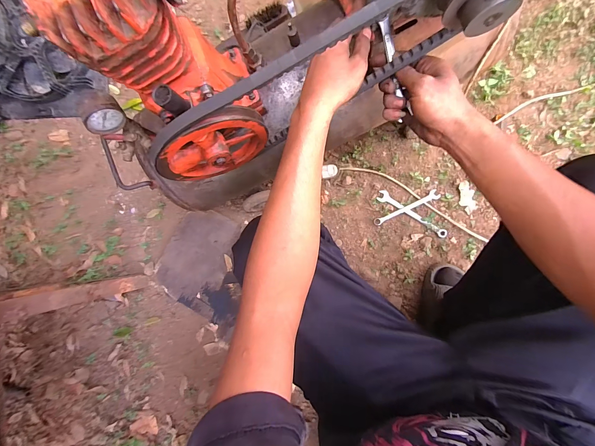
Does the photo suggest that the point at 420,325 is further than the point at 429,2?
Yes

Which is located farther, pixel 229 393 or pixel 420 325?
pixel 420 325

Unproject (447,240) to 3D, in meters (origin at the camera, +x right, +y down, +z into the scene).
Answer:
(0.359, 0.041, 0.648)

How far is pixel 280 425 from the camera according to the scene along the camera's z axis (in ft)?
0.722

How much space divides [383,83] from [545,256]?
0.265m

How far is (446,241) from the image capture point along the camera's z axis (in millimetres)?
649

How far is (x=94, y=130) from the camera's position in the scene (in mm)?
367

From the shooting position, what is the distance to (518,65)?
0.623 m

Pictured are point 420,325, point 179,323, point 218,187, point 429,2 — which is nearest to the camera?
point 429,2

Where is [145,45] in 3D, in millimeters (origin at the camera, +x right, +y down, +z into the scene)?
(-141, -165, 251)

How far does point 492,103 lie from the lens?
0.629 metres

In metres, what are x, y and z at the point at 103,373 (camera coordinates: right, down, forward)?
(-0.551, 0.427, 0.770)

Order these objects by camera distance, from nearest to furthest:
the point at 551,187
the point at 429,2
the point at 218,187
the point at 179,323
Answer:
the point at 551,187 < the point at 429,2 < the point at 218,187 < the point at 179,323

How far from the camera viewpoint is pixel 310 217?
1.036 ft

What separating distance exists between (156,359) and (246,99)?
74.0 cm

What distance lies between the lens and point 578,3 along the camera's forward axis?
59.1 cm

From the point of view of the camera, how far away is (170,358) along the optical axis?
2.424 ft

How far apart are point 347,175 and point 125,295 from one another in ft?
2.333

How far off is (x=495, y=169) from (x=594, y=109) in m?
0.562

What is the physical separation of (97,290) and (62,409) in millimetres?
482

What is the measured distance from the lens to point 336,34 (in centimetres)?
24.4

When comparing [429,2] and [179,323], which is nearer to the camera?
[429,2]

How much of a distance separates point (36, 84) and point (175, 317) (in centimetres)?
77.1
